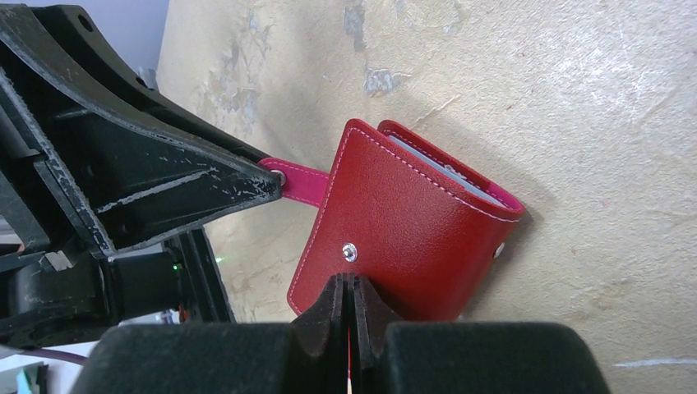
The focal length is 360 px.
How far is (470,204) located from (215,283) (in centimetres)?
31.0

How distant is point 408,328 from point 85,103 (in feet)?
0.500

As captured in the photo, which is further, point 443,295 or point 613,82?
point 443,295

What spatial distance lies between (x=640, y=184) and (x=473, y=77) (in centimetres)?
6.4

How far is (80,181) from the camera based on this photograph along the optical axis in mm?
143

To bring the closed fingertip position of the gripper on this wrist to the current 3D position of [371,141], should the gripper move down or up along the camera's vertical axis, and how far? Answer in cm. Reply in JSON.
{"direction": "up", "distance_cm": 5.0}

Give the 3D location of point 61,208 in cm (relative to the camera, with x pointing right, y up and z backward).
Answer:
(-12.3, -0.3, -14.8)

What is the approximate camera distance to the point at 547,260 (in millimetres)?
117

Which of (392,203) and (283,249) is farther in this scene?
(283,249)

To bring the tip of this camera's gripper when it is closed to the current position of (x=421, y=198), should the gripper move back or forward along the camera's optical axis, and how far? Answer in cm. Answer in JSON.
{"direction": "back", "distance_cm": 2.1}

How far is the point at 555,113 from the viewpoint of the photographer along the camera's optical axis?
0.112 meters

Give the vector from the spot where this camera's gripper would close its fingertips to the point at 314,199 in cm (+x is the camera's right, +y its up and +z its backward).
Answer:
(-1.7, 2.8, -2.1)

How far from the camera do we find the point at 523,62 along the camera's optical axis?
0.388 ft

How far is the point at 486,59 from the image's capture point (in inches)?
5.03

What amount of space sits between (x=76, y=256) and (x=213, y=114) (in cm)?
20.2

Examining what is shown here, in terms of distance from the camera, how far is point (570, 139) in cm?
11.0

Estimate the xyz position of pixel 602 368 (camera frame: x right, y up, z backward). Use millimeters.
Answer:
(75, -51, -107)

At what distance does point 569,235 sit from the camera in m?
0.112

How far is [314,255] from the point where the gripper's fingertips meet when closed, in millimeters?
27

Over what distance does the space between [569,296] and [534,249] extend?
0.018 metres

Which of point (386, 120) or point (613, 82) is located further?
point (386, 120)

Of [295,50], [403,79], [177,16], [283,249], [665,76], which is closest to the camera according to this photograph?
[665,76]

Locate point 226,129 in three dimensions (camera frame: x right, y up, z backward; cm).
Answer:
(-10.9, 6.2, -30.1)

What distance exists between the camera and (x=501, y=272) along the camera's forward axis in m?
0.129

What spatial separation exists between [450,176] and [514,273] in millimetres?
41

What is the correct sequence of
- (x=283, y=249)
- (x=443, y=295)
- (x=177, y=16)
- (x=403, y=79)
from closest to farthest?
1. (x=443, y=295)
2. (x=403, y=79)
3. (x=283, y=249)
4. (x=177, y=16)

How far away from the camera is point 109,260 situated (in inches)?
13.79
